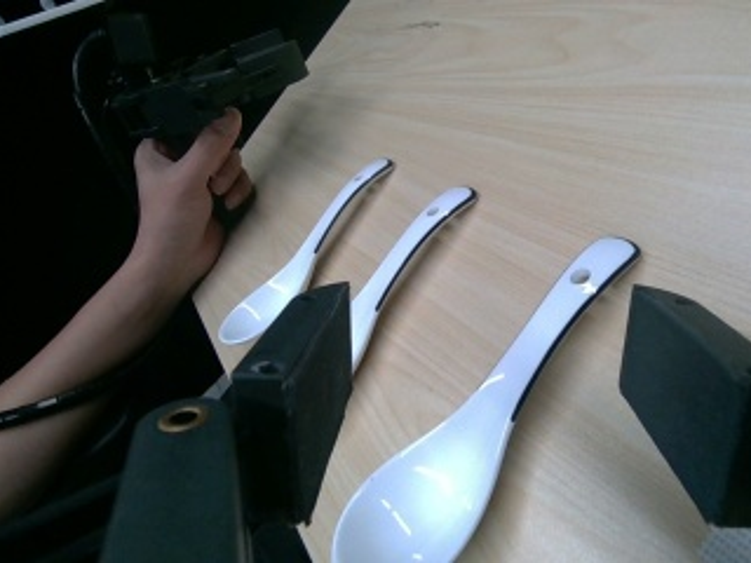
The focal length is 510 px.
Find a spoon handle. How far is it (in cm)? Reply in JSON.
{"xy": [606, 259], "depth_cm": 16.2}
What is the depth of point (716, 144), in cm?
16.4
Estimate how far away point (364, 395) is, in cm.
21.3
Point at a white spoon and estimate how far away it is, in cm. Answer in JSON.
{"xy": [254, 313], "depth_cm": 27.0}
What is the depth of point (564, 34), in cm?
24.6
